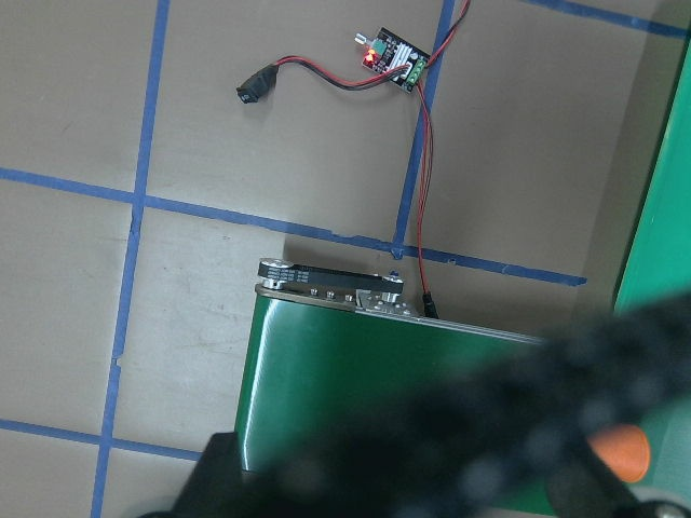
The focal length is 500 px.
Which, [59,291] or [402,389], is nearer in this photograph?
[402,389]

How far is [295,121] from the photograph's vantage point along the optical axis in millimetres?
446

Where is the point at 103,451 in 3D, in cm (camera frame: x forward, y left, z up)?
(48.7, 23.9, -18.6)

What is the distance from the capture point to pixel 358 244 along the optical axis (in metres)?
0.465

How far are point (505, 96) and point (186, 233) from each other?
0.315 m

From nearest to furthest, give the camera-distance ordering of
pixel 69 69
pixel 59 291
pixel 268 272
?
1. pixel 268 272
2. pixel 69 69
3. pixel 59 291

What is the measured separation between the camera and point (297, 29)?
43.5 cm

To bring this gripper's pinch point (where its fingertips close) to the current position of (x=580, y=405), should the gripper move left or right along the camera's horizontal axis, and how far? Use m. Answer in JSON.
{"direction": "right", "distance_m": 0.067}

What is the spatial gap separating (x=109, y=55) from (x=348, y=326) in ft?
1.021

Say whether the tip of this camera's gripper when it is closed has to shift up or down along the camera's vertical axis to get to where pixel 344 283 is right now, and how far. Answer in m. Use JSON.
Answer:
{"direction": "up", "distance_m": 0.039}

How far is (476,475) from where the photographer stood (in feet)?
0.479

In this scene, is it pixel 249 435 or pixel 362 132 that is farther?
pixel 362 132

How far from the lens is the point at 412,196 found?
0.461 meters

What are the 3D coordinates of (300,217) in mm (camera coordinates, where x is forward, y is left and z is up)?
(460, 44, 40)

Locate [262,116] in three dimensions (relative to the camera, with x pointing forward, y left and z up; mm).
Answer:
(445, 76, 129)

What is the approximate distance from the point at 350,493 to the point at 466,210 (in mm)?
365

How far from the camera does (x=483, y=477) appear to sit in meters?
0.146

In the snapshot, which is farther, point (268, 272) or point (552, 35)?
point (552, 35)

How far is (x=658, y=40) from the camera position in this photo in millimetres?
447

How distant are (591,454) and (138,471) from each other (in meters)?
0.481

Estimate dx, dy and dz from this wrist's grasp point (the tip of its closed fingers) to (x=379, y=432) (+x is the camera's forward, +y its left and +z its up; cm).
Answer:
(1.8, 0.1, -0.3)

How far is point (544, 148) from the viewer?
45.8 cm

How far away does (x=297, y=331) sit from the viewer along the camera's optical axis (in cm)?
40.1

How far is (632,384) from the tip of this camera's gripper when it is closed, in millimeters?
100

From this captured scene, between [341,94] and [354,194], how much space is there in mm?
89

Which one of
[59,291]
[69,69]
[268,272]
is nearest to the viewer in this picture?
[268,272]

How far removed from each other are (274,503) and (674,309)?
0.172 metres
